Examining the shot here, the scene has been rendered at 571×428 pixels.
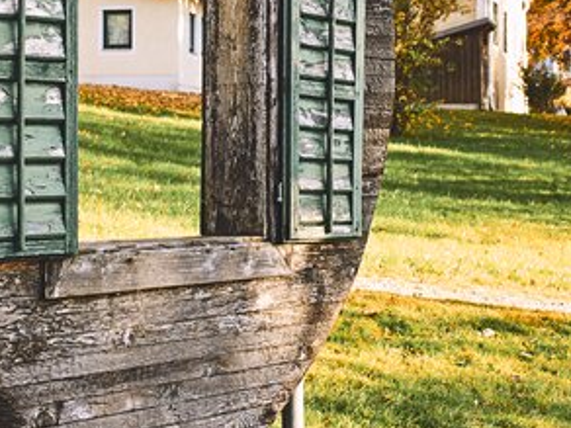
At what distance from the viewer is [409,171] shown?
23.4 meters

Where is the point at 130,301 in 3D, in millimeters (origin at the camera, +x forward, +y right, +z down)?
(4863, -533, 300)

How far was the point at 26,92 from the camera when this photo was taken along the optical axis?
173 inches

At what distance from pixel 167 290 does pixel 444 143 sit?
2422 cm

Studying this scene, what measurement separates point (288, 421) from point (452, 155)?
21.0 metres

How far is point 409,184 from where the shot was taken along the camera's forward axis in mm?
21584

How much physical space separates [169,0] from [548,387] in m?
27.8

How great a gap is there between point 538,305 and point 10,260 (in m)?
8.49

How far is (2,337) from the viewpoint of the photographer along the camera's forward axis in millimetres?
4516

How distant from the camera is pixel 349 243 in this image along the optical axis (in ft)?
18.7

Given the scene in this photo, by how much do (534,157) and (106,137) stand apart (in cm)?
921

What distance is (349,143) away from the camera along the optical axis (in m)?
5.59

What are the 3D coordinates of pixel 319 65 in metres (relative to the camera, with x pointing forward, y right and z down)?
(5.37, 0.13, -0.58)

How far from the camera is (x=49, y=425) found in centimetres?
471

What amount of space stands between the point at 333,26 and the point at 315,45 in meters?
0.12

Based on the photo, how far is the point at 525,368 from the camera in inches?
382

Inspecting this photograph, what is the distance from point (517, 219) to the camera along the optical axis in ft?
60.3

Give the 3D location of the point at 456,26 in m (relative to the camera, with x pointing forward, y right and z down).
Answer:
(43.20, 5.36, -5.88)
